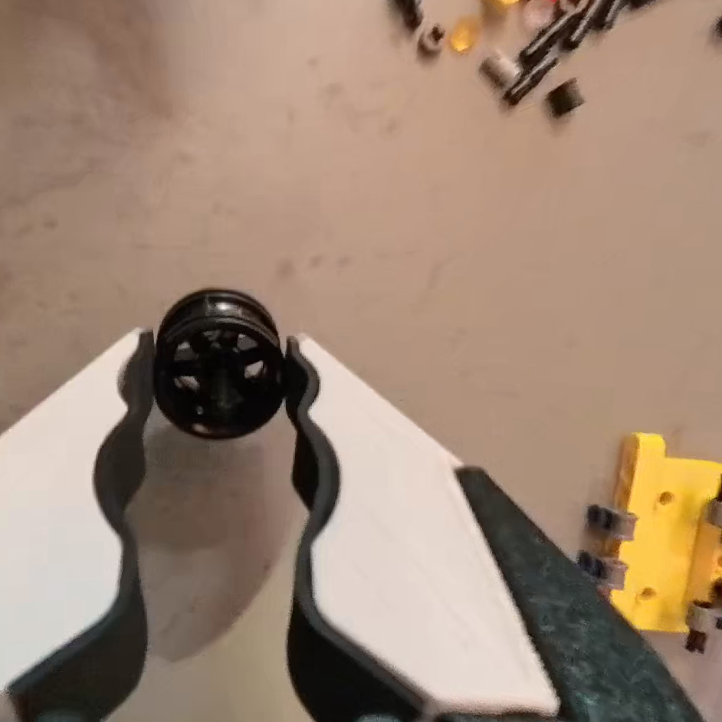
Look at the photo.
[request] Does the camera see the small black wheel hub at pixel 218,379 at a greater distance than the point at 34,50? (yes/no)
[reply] no
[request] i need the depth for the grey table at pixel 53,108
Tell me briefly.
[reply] Around 169mm.
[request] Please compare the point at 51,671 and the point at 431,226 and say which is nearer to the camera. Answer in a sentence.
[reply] The point at 51,671 is in front.
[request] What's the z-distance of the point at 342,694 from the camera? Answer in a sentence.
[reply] The camera is 72mm from the point at 342,694.
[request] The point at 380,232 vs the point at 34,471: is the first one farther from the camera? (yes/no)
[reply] yes
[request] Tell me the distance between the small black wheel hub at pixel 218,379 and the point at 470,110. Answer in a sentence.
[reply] My estimate is 121mm.
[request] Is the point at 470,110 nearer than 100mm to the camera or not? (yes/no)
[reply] no
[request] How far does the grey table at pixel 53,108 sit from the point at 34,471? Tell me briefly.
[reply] Looks like 132mm.
